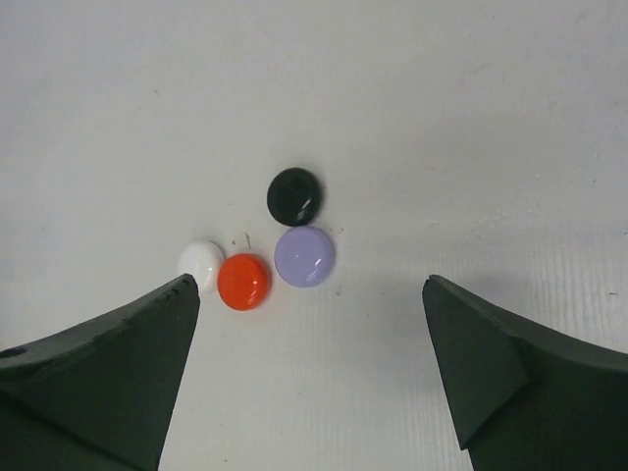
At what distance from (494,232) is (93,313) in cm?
41.4

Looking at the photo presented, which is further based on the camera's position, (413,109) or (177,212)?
(177,212)

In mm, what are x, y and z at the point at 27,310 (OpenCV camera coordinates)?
(-363, 91, 477)

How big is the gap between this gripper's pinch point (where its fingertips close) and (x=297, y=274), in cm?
16.0

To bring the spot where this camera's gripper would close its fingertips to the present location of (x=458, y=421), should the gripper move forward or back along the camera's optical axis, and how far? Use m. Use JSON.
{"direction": "back", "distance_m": 0.033}

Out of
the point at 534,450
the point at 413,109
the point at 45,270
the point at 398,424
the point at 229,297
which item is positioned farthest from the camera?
the point at 45,270

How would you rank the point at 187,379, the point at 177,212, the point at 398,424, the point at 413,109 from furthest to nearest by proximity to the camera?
the point at 177,212 > the point at 187,379 > the point at 413,109 > the point at 398,424

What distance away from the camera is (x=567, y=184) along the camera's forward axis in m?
0.245

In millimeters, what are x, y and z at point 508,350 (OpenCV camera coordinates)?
(44, 25, 85)

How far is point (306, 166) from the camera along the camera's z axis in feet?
1.081

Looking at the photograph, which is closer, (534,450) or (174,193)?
(534,450)

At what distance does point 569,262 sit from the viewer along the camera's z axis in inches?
9.43

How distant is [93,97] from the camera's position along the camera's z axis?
473 millimetres

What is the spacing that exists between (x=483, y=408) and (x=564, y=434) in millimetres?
32

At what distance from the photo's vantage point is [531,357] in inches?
3.02

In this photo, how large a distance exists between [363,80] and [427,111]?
6.2cm

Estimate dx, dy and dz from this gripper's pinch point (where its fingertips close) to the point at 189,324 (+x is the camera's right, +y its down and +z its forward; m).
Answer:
(-0.044, 0.014, -0.010)

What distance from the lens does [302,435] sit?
11.89 inches

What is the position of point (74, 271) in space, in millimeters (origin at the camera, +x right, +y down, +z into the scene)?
(-286, 39, 447)

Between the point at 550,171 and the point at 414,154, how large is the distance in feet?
0.301

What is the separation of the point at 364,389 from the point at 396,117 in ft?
0.691

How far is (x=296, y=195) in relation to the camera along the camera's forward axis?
0.308 meters

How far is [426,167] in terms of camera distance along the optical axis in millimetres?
285

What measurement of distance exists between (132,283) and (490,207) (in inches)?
13.81

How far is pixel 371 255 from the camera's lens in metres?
0.296

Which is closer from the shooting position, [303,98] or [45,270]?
[303,98]

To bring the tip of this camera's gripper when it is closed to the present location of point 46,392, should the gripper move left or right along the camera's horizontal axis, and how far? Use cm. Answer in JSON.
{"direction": "left", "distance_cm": 4.4}
